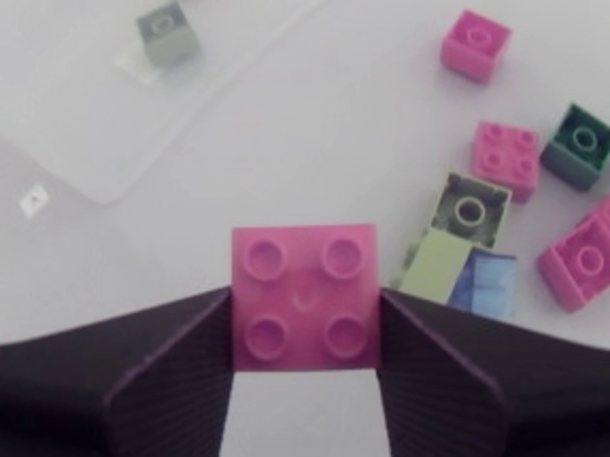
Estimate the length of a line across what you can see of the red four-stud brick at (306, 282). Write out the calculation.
True size: about 3.1 cm
Edge pixels: (306, 226), (306, 368)
Size in the image = 368 - 226 = 142 px
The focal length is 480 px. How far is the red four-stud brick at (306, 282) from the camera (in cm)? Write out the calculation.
Distance = focal length * true size / size in the image = 480 * 3.1 / 142 = 10.5 cm
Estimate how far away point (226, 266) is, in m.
0.22
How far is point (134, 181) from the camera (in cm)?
24.9
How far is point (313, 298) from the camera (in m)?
0.10
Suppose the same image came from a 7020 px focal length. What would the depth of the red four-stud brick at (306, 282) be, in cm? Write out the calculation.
Distance = focal length * true size / size in the image = 7020 * 3.1 / 142 = 153.3 cm
